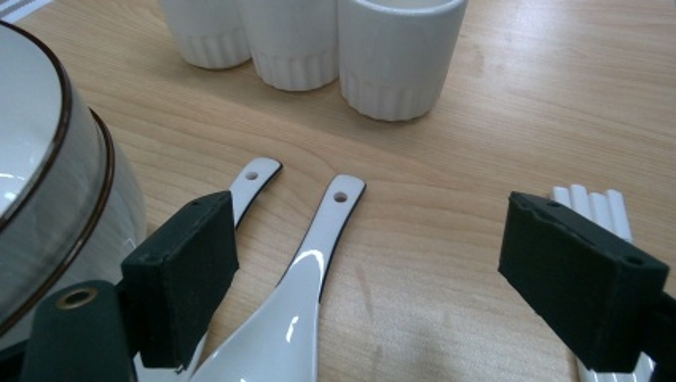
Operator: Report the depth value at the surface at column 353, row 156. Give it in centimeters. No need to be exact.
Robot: 19cm
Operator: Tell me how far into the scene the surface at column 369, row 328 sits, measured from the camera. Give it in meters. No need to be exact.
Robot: 0.14m
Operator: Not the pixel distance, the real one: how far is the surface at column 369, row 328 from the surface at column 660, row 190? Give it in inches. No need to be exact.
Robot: 7in
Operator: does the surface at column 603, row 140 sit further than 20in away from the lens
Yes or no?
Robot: no
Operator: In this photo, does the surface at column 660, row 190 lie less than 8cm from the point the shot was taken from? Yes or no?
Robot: no
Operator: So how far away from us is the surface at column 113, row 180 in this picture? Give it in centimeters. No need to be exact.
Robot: 11cm
